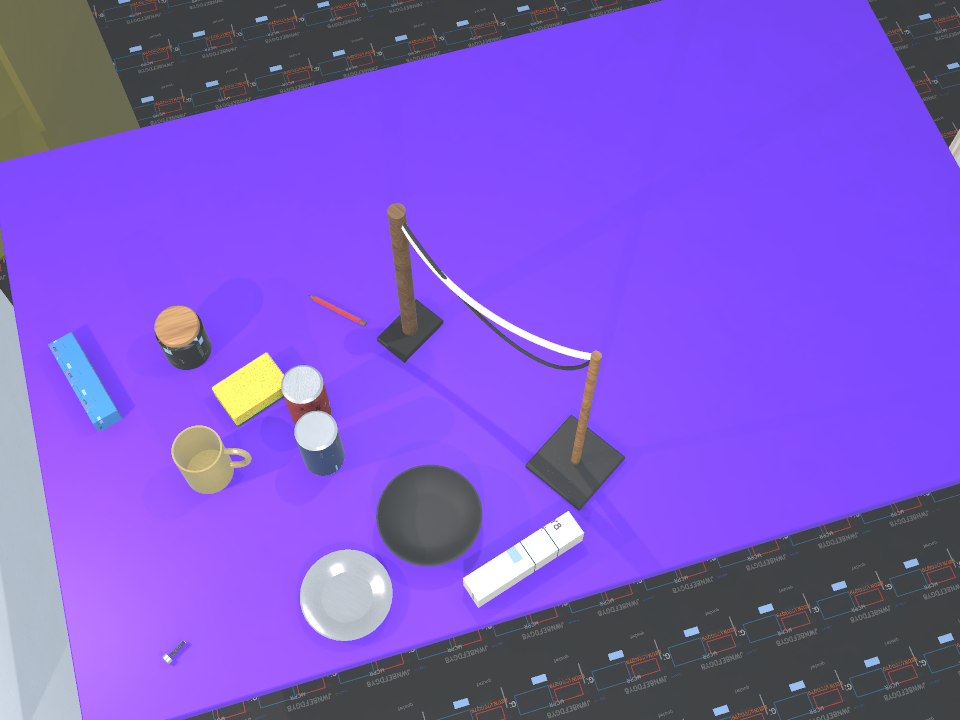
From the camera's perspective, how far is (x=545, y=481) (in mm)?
1991

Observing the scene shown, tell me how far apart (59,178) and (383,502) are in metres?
0.87

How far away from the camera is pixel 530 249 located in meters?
2.18

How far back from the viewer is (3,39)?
2155mm

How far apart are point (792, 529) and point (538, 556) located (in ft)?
1.34

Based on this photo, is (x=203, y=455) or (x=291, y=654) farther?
(x=203, y=455)

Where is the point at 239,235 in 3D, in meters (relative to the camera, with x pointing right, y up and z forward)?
(-0.422, 0.219, 2.194)

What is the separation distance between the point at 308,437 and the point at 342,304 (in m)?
0.32

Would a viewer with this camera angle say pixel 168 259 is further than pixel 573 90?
No

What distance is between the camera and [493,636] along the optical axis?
270.1 centimetres

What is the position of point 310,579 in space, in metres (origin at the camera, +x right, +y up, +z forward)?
(-0.260, -0.337, 1.920)

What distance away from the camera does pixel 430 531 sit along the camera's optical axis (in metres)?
1.96

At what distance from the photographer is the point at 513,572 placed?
189.6 centimetres

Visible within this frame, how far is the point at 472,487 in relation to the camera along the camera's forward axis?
6.404 feet

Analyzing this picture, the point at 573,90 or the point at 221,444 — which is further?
the point at 573,90

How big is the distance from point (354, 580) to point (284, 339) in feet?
1.43

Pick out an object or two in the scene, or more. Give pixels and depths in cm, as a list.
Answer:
- pencil [339, 310]: 212.3 cm
- box [523, 559]: 190.4 cm

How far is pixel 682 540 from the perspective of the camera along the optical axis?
1962 mm
